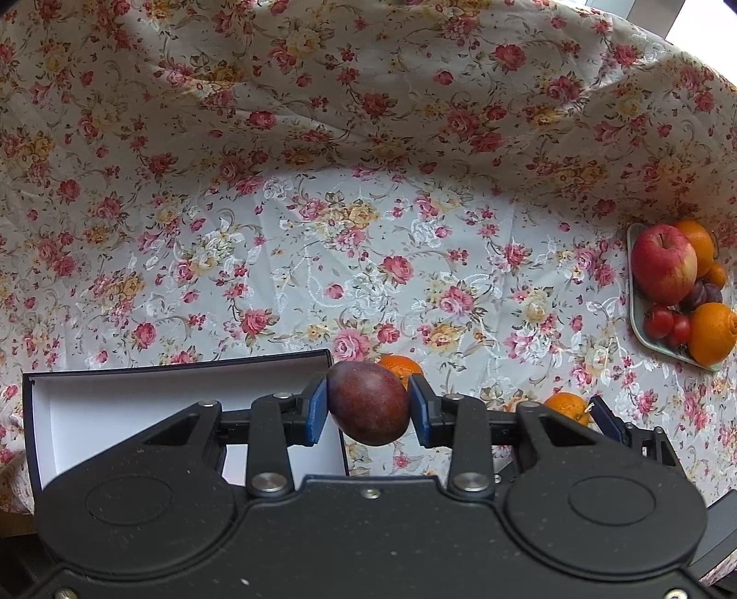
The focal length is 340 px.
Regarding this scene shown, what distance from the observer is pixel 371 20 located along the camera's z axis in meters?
0.218

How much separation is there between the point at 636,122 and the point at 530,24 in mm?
129

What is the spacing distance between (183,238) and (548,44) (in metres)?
0.381

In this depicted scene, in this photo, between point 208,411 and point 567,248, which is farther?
point 567,248

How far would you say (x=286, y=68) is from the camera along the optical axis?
247 mm

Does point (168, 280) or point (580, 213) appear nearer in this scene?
point (168, 280)

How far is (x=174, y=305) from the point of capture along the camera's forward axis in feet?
0.907

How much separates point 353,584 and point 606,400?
11.94 inches

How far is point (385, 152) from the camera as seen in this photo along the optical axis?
1.064 feet

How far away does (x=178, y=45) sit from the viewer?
203 mm

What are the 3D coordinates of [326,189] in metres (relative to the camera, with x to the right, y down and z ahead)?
(-0.044, -0.106, 0.316)

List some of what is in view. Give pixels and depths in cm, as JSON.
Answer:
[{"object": "plum", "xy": [367, 402], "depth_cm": 12.1}]

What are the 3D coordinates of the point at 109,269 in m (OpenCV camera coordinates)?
(-0.286, -0.034, 0.294)

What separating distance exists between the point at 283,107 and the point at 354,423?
0.282m

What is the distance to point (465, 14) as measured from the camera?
7.90 inches

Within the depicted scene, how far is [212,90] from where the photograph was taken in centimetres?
24.0

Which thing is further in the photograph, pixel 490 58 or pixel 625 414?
pixel 625 414

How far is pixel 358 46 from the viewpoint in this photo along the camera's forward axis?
0.238 m
